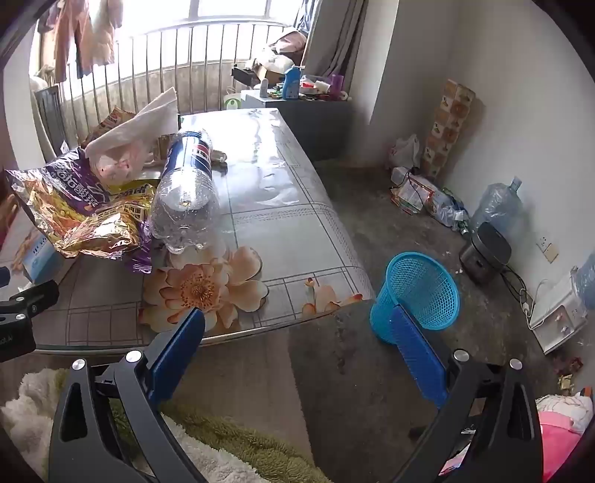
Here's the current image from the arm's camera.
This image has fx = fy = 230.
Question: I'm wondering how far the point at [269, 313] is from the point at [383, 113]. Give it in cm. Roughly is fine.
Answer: around 145 centimetres

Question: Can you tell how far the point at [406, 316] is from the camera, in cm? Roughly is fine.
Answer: around 9 centimetres

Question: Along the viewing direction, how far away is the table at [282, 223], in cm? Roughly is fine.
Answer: around 26 centimetres

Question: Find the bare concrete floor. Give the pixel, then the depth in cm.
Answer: [353, 372], 59 centimetres

